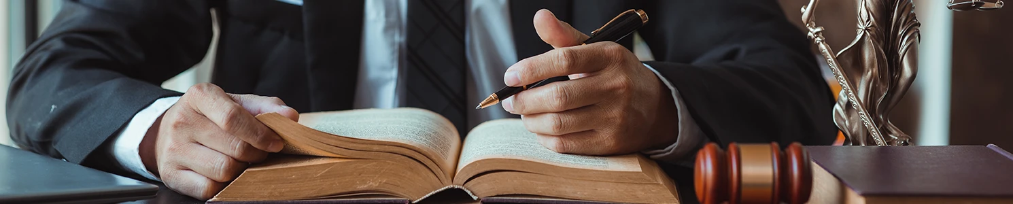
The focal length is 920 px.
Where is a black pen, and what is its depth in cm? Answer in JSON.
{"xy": [597, 35], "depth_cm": 60.6}
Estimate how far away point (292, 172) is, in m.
0.51
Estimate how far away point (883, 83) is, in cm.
52.7
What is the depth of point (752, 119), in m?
0.67
